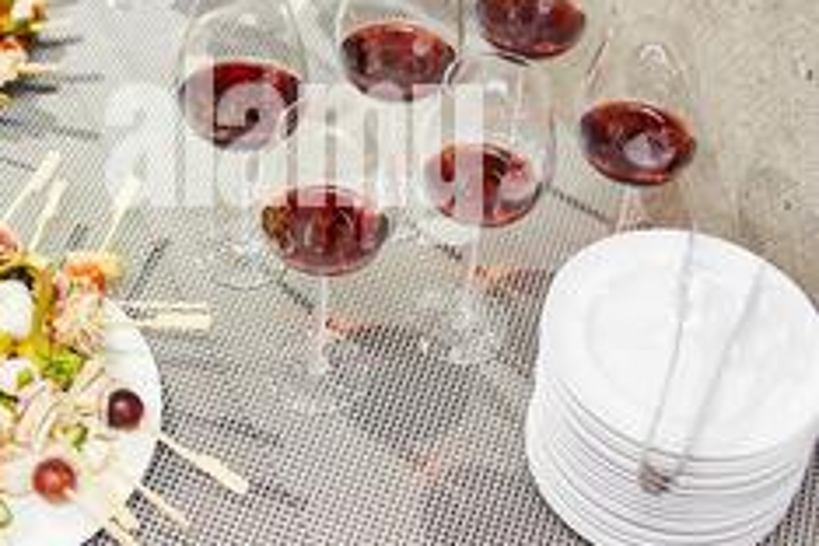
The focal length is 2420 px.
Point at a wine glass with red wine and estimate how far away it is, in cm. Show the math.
Pixel: (323, 236)
Edge pixels: (323, 414), (327, 96)
Apparent size = √((327 - 323)² + (414 - 96)²) = 318 px
Actual size ≈ 18.8 cm
Distance = focal length × actual size / apparent size = 2420 × 18.8 / 318 = 143.1 cm
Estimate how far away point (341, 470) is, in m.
1.436
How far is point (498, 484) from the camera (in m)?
1.431
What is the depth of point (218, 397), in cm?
147.7
